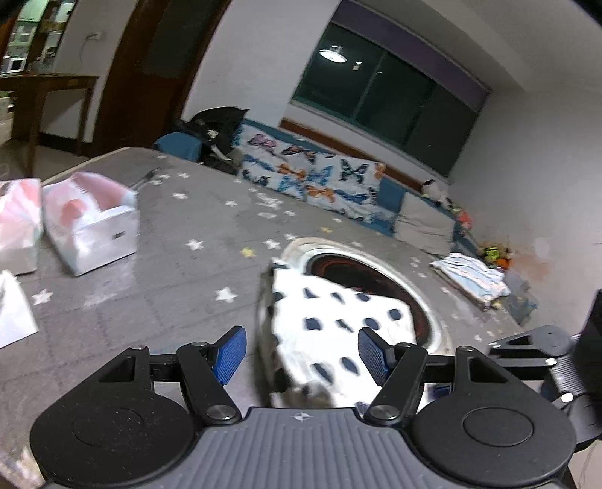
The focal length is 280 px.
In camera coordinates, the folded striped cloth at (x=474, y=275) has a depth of 0.7 m.
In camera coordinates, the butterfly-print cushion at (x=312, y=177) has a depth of 2.0 m.
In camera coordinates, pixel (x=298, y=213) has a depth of 0.6 m.
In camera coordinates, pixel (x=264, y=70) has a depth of 1.8 m.
